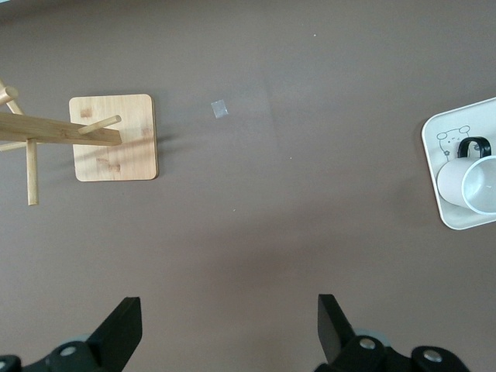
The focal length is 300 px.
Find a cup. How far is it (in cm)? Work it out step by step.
Position in the image: (459, 186)
Edge pixels: (466, 137), (466, 208)
Span in pixels = 208 − 137 = 71 px
Actual span ≈ 12.4 cm
Distance = focal length × actual span ÷ span in pixels = 300 × 12.4 ÷ 71 = 52.4 cm
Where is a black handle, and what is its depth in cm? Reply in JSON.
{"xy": [484, 146], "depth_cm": 47.8}
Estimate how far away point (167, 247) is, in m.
0.589
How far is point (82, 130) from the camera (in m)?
0.430
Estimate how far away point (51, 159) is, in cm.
58.2
